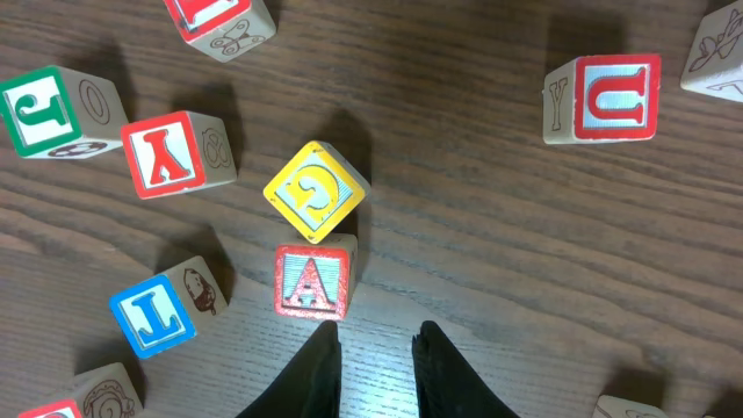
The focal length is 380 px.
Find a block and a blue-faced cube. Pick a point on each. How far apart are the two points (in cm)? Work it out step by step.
Block: at (318, 187), depth ≈ 14.6 cm
Blue-faced cube: at (168, 308), depth ≈ 15.7 cm
Gap across the image ≈ 8.1 cm
Depth gap = 15.7 - 14.6 = 1.1 cm
Distance = sqrt(gap across the image^2 + depth gap^2) = sqrt(8.1^2 + 1.1^2) = 8.2 cm
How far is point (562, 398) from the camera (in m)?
0.18
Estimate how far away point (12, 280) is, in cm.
19.4
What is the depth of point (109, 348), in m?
0.20
